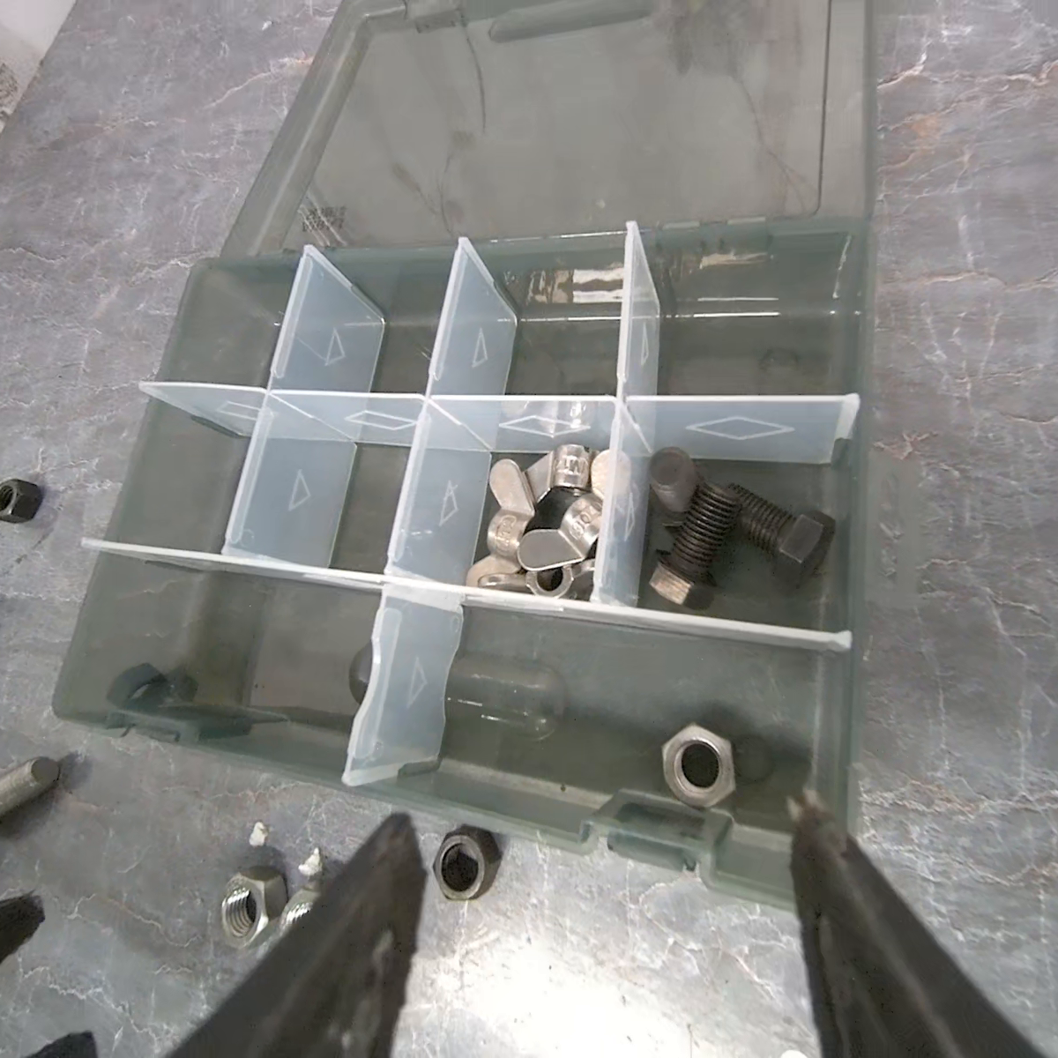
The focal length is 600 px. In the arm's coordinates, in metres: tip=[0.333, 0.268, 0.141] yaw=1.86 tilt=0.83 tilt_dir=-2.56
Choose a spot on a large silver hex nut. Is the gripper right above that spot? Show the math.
Large silver hex nut: at (696, 755)
Where the gripper would land: (700, 780)
Error right in the picture ≈ -0.002 m
Error up in the picture ≈ 0.007 m
Picture right, in the arm's axes = (cos(yaw), sin(yaw)) = (cos(1.86), sin(1.86)) = (-0.285, 0.958)
Picture up, in the arm's axes = (-sin(yaw), cos(yaw)) = (-0.958, -0.285)
Move = error right * picture right + error up * picture up = -0.002 * (-0.285, 0.958) + 0.007 * (-0.958, -0.285) = (-0.006, -0.004) m
Goal = tip + move = (0.333, 0.268) + (-0.006, -0.004) = (0.327, 0.264) m
Length of the move = sqrt((-0.006)^2 + (-0.004)^2) = 0.007 m
Lined up (within 0.02 m)? 0.007 < 0.02, so yes
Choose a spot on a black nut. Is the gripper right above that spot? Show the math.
Black nut: at (13, 501)
Where the gripper would land: (700, 780)
Error right in the picture ≈ -0.370 m
Error up in the picture ≈ 0.126 m
Picture right, in the arm's axes = (cos(yaw), sin(yaw)) = (cos(1.86), sin(1.86)) = (-0.285, 0.958)
Picture up, in the arm's axes = (-sin(yaw), cos(yaw)) = (-0.958, -0.285)
Move = error right * picture right + error up * picture up = -0.370 * (-0.285, 0.958) + 0.126 * (-0.958, -0.285) = (-0.015, -0.390) m
Goal = tip + move = (0.333, 0.268) + (-0.015, -0.390) = (0.318, -0.122) m
Length of the move = sqrt((-0.015)^2 + (-0.390)^2) = 0.390 m
Lined up (within 0.02 m)? 0.390 >= 0.02, so no
